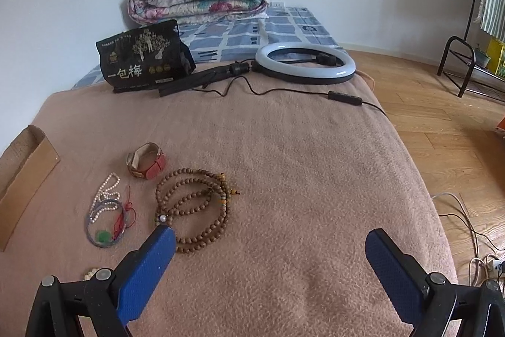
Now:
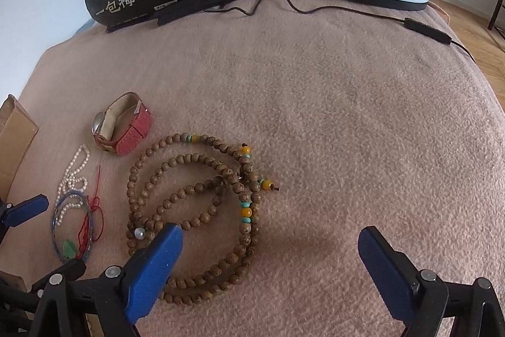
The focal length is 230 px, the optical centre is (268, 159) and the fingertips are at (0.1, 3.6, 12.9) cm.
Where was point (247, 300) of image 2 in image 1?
[224, 246]
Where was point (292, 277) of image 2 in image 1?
[247, 234]
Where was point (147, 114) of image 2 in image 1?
[163, 156]
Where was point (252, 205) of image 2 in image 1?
[226, 198]
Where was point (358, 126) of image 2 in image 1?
[282, 163]
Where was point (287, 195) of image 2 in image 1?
[243, 196]
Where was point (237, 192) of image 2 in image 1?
[219, 192]
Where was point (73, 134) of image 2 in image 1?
[100, 165]
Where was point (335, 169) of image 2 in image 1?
[268, 184]
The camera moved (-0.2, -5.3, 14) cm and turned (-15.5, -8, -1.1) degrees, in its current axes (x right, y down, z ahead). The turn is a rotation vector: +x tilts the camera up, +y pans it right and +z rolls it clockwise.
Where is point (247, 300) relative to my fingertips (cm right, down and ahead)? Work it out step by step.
In image 1: (224, 246)
Lens distortion: too large to triangulate
Estimated depth ~ 11.3 cm
Right of the camera ~ -1.2 cm
Down from the camera ~ 8.0 cm
From the fingertips = (right, down, depth) - fingertips = (-1.2, 8.0, 11.3) - (0.1, 3.6, 12.9) = (-1.3, 4.4, -1.6) cm
Would closing now pinch that exact spot? no
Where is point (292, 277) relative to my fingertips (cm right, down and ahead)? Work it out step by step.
In image 1: (247, 234)
Lens distortion: noticeable, but triangulation still works here
With the camera's turn undone = (247, 234) rotated by (15.5, 8, 1.1) degrees = (279, 169)
Parallax in y = 169 - 277 = -108 px
Pixels from centre = 169 - 159 = 10 px
Depth = (focal length * move down - pixels from centre * move ahead) / parallax = (230 * (-5.3) - 10 * 14) / (-108) = (-1219 - 140) / (-108) = -1359 / (-108) = 12.6 cm
Right of the camera ~ 1.5 cm
Down from the camera ~ 7.2 cm
From the fingertips = (right, down, depth) - fingertips = (1.5, 7.2, 12.6) - (0.1, 3.6, 12.9) = (1.4, 3.6, -0.3) cm
Would closing now pinch that exact spot? no
